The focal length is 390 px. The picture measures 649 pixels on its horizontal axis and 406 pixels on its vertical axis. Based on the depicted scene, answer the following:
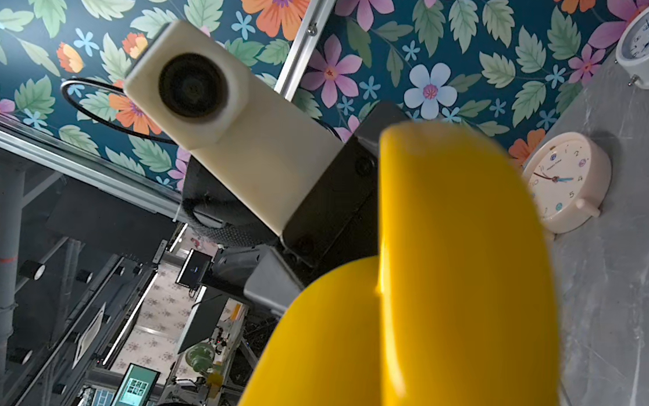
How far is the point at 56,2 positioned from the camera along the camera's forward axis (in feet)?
2.15

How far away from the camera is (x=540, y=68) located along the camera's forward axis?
1.983 ft

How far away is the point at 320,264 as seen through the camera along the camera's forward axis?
0.17 meters

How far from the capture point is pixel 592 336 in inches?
14.51

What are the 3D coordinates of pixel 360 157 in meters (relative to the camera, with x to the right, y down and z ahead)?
(0.017, -0.018, 0.168)

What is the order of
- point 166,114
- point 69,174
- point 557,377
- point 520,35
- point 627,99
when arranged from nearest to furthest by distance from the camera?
1. point 557,377
2. point 166,114
3. point 627,99
4. point 520,35
5. point 69,174

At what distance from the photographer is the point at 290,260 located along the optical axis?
17.5 centimetres

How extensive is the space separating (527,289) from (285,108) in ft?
0.45

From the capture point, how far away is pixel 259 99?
166 millimetres

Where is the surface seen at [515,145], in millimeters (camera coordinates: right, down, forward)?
(351, -99, 670)

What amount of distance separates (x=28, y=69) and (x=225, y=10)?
1.059 feet

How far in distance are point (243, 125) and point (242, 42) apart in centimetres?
52.7

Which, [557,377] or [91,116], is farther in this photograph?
[91,116]

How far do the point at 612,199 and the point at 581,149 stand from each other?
73mm

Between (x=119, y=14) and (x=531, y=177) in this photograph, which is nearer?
(x=531, y=177)

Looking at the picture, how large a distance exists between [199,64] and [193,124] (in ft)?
0.07

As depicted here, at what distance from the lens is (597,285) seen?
1.270 ft

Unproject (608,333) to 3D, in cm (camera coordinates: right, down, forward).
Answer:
(29.4, 12.7, 35.2)

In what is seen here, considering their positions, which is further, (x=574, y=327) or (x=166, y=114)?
(x=574, y=327)

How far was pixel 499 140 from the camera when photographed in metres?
0.67

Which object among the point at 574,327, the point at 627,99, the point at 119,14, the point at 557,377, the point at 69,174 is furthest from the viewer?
the point at 69,174

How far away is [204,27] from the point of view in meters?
0.64
